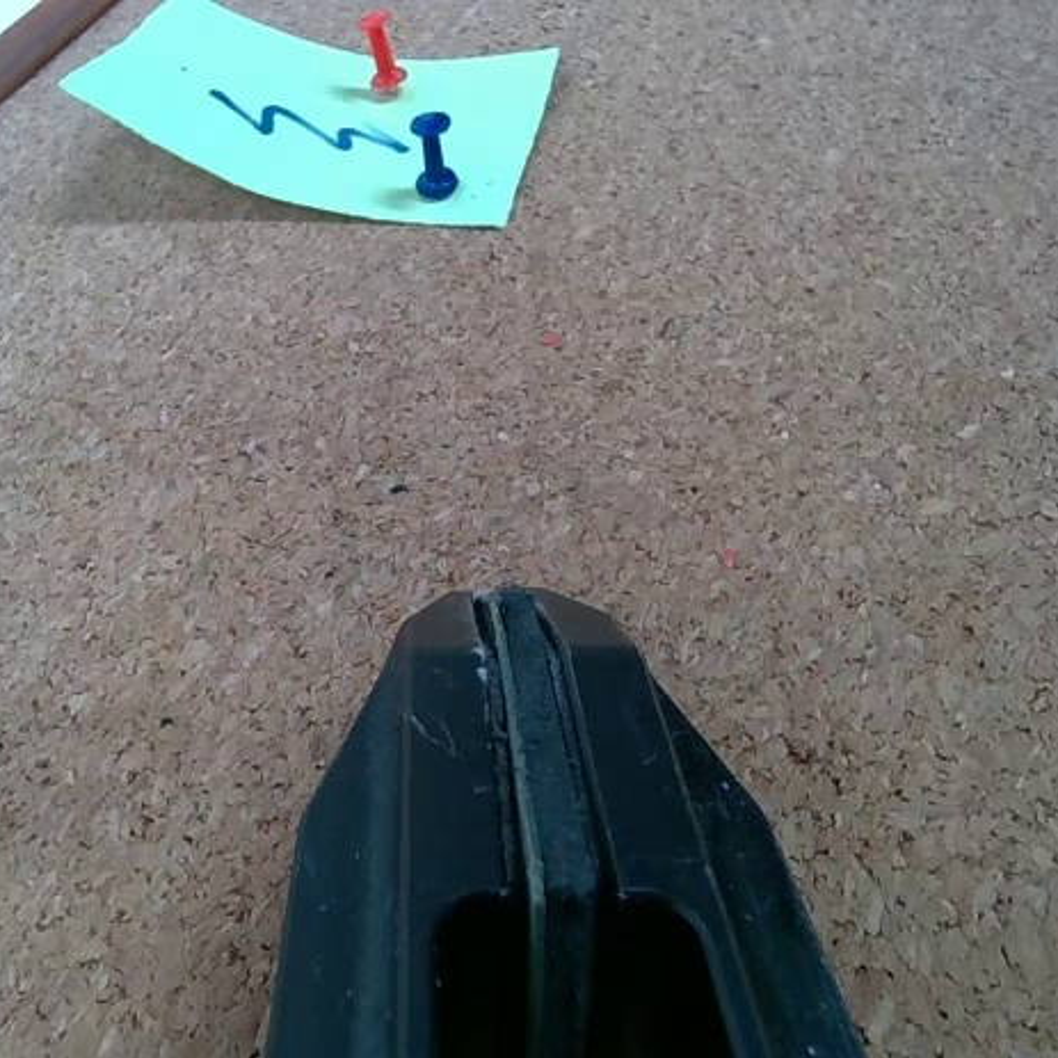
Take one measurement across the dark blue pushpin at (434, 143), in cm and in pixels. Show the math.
Real size ~ 1.4 cm
Endpoints: (432, 112), (438, 199)
Size in the image = sqrt((438 - 432)**2 + (199 - 112)**2) = 87 px
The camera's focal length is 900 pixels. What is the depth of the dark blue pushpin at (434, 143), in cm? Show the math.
Depth = focal length * real size / size in the image = 900 * 1.4 / 87 = 14.5 cm
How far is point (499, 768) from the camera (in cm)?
6.8
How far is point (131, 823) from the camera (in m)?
0.101
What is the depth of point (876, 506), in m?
0.112
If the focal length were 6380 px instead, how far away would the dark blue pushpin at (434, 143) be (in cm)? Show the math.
Depth = focal length * real size / size in the image = 6380 * 1.4 / 87 = 102.7 cm
